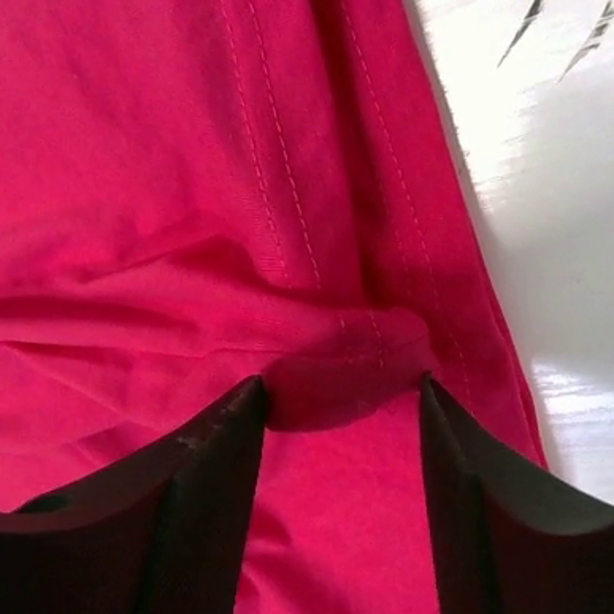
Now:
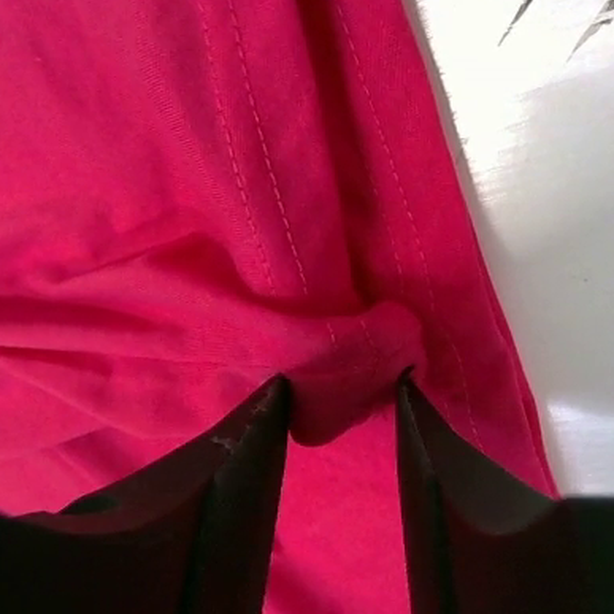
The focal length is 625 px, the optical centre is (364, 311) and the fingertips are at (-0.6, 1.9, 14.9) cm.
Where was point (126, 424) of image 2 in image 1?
[144, 418]
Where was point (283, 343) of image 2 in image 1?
[296, 340]
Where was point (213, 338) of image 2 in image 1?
[230, 334]
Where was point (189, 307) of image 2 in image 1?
[209, 303]
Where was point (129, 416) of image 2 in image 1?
[147, 410]
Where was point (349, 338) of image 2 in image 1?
[359, 334]
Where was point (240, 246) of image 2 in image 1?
[259, 245]
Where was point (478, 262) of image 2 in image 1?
[479, 264]
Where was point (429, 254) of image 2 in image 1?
[433, 257]
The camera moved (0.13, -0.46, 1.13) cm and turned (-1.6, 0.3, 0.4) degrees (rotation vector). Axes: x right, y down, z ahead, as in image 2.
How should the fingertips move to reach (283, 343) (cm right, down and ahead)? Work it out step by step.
Same point in image 1: (296, 340)
Lens distortion: small
With the camera's turn undone = (296, 340) rotated by (1.6, -0.3, -0.4) degrees = (293, 323)
Disparity in y = 323 − 343 = -20 px
Pixels from centre = 323 − 311 = 12 px
Depth = (focal length × move down − pixels from centre × move ahead) / disparity = (625 × (-0.46) − 12 × 1.13) / (-20) = (-287.5 − 13.56) / (-20) = -301.06 / (-20) = 15.1 cm
Right of the camera = (x − centre x) × depth / focal length = (283 − 364) × 15.1 / 625 = -2.0 cm
Down from the camera = (y − centre y) × depth / focal length = (343 − 311) × 15.1 / 625 = 0.8 cm
Offset = (right, down, depth) − fingertips = (-2.0, 0.8, 15.1) − (-0.6, 1.9, 14.9) = (-1.4, -1.1, 0.2) cm
Would closing now pinch that exact spot? maybe
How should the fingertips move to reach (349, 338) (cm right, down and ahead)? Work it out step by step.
Same point in image 1: (359, 334)
Lens distortion: small
With the camera's turn undone = (359, 334) rotated by (1.6, -0.3, -0.4) degrees = (356, 317)
Disparity in y = 317 − 338 = -21 px
Pixels from centre = 317 − 311 = 6 px
Depth = (focal length × move down − pixels from centre × move ahead) / disparity = (625 × (-0.46) − 6 × 1.13) / (-21) = (-287.5 − 6.78) / (-21) = -294.28 / (-21) = 14.0 cm
Right of the camera = (x − centre x) × depth / focal length = (349 − 364) × 14.0 / 625 = -0.3 cm
Down from the camera = (y − centre y) × depth / focal length = (338 − 311) × 14.0 / 625 = 0.6 cm
Offset = (right, down, depth) − fingertips = (-0.3, 0.6, 14.0) − (-0.6, 1.9, 14.9) = (0.3, -1.3, -0.9) cm
Would closing now pinch that exact spot? maybe
